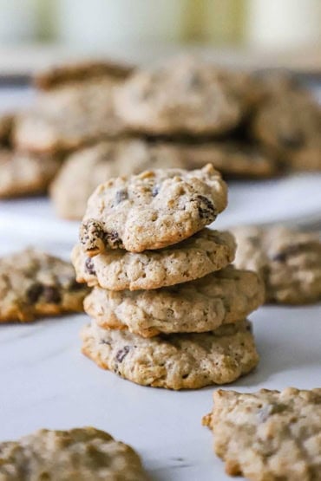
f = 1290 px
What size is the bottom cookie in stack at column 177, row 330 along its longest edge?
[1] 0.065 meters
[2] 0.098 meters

[1] 0.065 meters

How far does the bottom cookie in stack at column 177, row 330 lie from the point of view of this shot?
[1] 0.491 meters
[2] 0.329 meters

[1] 0.491 meters

